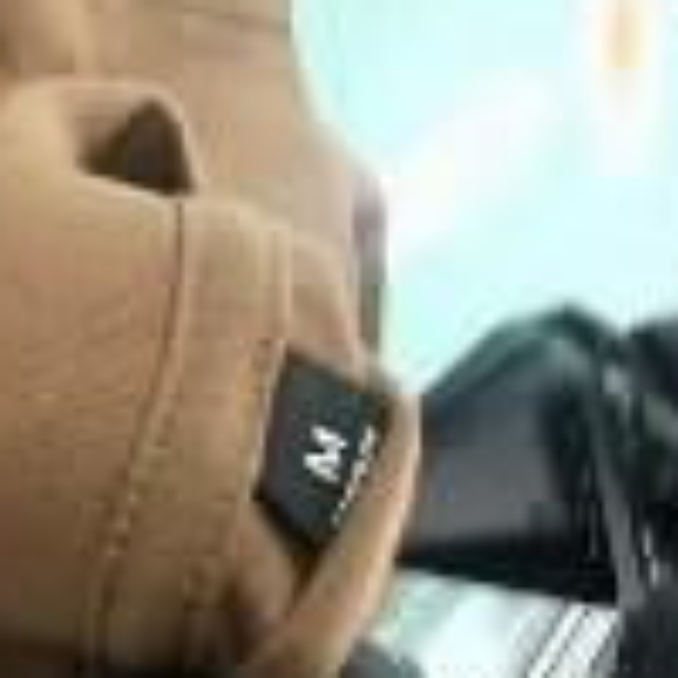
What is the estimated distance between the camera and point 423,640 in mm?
483

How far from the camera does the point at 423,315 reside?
1.547 ft

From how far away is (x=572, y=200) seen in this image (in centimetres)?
57.2

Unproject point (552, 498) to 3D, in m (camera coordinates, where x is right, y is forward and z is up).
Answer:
(0.046, 0.349, -0.034)

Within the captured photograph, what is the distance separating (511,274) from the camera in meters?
0.53

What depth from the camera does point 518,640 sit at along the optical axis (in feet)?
1.80

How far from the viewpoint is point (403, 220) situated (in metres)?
0.46

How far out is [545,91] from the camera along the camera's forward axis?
54.7cm

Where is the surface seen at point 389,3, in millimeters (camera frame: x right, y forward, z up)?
(14, 447, 91)

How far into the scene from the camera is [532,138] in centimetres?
53.8

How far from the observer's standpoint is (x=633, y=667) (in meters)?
0.64
